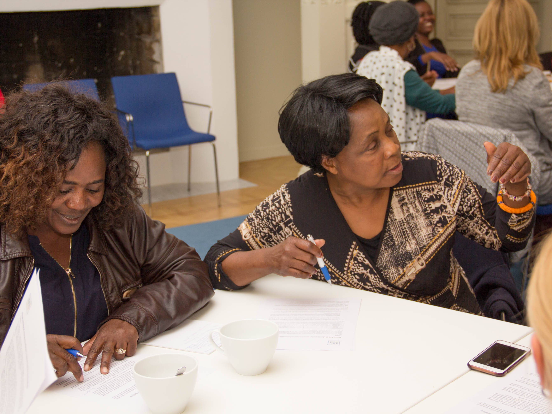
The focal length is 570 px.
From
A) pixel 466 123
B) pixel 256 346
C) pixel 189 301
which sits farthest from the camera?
pixel 466 123

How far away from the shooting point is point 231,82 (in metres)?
5.21

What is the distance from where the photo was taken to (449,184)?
1536 millimetres

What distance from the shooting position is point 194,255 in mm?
1491

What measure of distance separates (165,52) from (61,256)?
4143 mm

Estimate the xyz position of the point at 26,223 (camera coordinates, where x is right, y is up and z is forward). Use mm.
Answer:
(-543, -37, 1238)

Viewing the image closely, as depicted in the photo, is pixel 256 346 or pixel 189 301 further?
pixel 189 301

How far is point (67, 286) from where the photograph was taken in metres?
1.32

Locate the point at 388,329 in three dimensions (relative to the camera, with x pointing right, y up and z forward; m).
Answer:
(0.23, -0.25, 1.18)

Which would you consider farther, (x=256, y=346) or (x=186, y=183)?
(x=186, y=183)

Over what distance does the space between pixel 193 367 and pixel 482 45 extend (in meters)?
2.35

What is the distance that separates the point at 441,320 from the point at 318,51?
159 inches

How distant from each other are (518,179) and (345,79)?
498mm

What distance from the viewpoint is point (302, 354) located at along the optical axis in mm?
1101

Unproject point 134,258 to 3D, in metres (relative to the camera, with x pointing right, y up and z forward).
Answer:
(-0.36, -0.13, 1.43)

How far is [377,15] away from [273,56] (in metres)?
2.84

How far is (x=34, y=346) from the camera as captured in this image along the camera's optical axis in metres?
0.77

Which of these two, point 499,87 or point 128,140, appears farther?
point 499,87

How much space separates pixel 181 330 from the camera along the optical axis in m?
1.26

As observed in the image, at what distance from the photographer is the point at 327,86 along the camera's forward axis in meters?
1.51

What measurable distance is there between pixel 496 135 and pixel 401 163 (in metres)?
0.80

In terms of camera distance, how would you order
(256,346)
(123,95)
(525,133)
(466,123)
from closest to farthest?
(256,346) < (466,123) < (525,133) < (123,95)

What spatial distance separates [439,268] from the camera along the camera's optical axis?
152cm
